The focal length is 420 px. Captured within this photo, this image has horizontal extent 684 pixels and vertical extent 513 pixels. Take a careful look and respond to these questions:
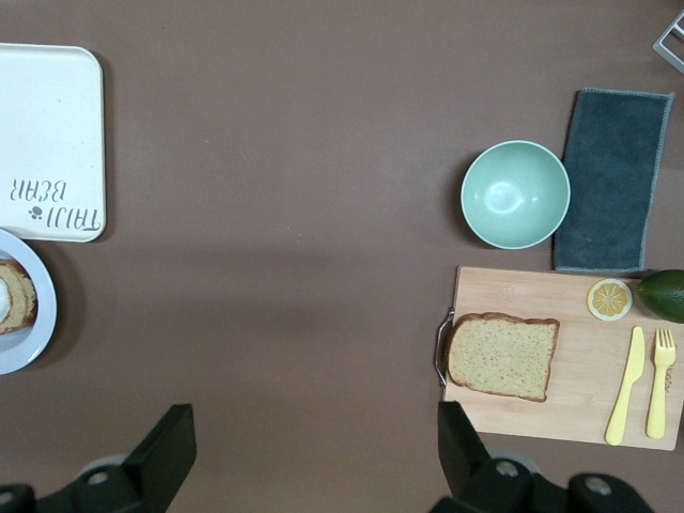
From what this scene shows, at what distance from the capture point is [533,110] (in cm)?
54.4

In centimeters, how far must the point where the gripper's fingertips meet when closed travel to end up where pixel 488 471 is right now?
7.7

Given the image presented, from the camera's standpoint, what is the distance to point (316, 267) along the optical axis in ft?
1.92

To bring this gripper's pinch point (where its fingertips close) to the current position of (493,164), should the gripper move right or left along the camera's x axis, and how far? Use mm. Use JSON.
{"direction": "right", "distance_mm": 202}

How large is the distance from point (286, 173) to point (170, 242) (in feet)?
0.64

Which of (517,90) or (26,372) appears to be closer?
(517,90)

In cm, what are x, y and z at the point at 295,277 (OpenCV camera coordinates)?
(-6.9, 2.7, 58.7)

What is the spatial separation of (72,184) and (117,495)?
0.62m

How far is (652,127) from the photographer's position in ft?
1.76

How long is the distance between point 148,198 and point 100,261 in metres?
0.12

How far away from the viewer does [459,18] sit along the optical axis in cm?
53.4

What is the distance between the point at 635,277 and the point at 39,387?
0.89 meters

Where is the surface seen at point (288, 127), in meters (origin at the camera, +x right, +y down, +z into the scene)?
(-0.077, -0.178, 0.563)

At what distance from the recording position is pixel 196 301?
1.965 ft

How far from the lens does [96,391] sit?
24.61 inches

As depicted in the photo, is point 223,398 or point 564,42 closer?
point 564,42

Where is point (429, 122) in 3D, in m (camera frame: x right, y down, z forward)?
(0.113, -0.182, 0.552)

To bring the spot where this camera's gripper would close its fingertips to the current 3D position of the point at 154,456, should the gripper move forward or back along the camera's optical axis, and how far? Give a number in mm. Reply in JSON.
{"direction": "back", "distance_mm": 47}

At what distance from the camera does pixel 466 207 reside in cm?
53.0

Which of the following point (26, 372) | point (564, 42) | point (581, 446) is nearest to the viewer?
point (564, 42)

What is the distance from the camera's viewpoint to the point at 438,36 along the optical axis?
53.8cm

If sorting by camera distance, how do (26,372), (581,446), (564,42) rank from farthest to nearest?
(26,372) > (581,446) > (564,42)

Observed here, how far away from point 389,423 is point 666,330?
0.40 meters

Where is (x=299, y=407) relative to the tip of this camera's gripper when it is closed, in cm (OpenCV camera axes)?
(-5.5, 16.1, 44.6)

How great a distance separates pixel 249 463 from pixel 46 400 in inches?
12.93

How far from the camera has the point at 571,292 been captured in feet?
1.84

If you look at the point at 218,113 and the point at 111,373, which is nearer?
the point at 218,113
